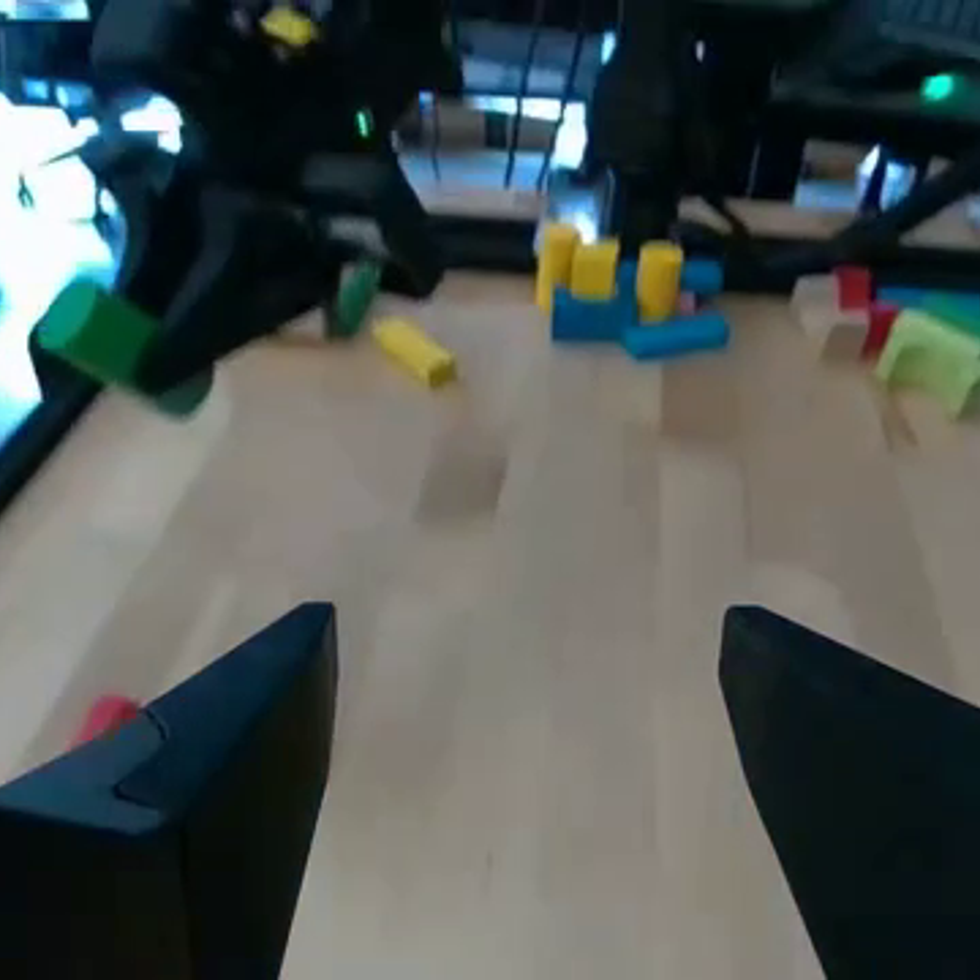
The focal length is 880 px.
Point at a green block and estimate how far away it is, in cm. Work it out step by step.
Location: (937, 363)
Opposite edges: (926, 391), (954, 329)
Size in pixels = sqrt((954 - 926)**2 + (391 - 329)**2) = 68 px
Actual size ~ 4.4 cm
Distance from the camera = focal length * actual size / size in pixels = 880 * 4.4 / 68 = 56.9 cm
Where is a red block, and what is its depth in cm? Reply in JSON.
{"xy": [883, 314], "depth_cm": 61.6}
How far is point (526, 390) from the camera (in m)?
0.600
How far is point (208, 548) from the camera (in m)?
0.493
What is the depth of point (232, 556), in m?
0.489
